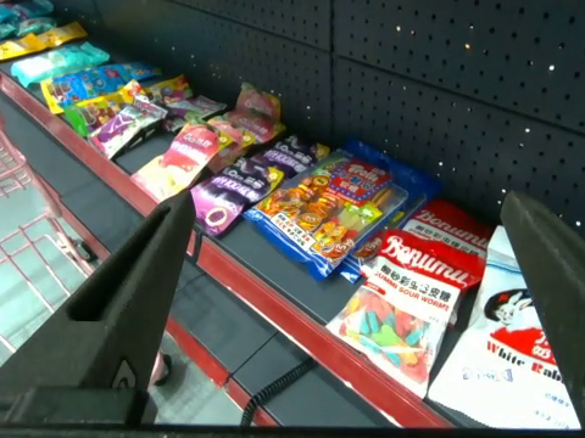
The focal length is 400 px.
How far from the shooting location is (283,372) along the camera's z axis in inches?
33.81

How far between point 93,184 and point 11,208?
15.28 inches

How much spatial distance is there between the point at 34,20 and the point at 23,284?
0.79 metres

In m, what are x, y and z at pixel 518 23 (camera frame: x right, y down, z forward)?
(0.246, -0.212, 0.420)

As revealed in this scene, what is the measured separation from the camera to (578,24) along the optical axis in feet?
1.26

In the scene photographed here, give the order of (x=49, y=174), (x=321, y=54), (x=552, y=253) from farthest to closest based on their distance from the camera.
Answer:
(x=49, y=174) → (x=321, y=54) → (x=552, y=253)

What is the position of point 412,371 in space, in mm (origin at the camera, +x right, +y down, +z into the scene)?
(129, 162, 418)

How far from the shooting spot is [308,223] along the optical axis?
0.55 metres

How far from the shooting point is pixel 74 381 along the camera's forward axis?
0.224 ft

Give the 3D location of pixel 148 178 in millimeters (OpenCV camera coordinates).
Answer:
(-239, -68, 693)

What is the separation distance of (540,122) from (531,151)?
0.04 meters

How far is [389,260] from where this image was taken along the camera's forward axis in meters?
0.49

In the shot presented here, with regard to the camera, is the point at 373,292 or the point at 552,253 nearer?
the point at 552,253

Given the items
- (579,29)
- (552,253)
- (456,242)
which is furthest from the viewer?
(456,242)

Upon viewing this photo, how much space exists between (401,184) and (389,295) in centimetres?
19.9

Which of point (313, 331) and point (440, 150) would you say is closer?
point (313, 331)

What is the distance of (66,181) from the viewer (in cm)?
134.9

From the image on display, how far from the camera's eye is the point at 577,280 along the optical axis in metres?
0.09

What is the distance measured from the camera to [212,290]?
1.02 meters

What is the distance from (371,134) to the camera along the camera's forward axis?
651 mm

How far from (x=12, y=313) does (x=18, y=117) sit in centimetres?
88.9

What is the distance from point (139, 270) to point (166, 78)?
3.264ft

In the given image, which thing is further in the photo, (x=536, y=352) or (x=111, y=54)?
(x=111, y=54)
